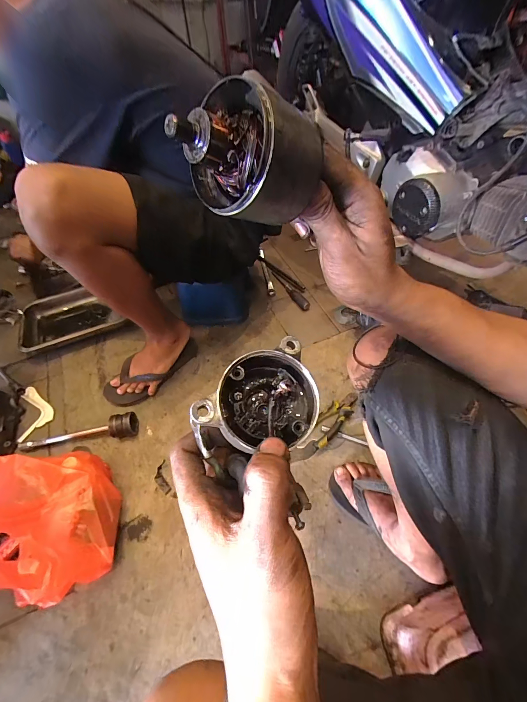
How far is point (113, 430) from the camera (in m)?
0.704
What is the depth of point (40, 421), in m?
0.789
